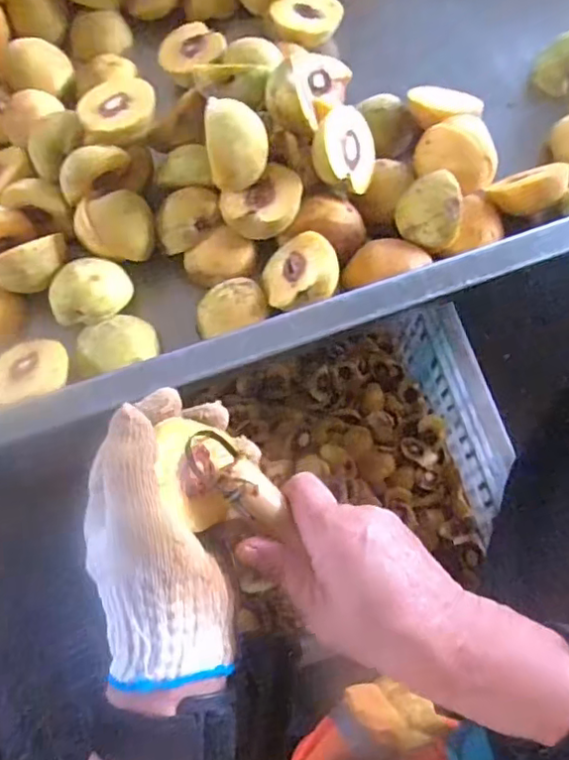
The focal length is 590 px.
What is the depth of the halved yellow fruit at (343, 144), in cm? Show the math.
Endpoints: (351, 105), (351, 193)
Real span ~ 6.5 cm
Apparent span = 193 - 105 = 88 px
Distance from the camera = focal length * real span / apparent span = 590 * 6.5 / 88 = 43.6 cm
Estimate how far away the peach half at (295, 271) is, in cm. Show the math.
Endpoints: (262, 281), (337, 259)
Real span ~ 5.8 cm
Apparent span = sqrt((337 - 262)**2 + (281 - 259)**2) = 78 px
Distance from the camera = focal length * real span / apparent span = 590 * 5.8 / 78 = 43.9 cm
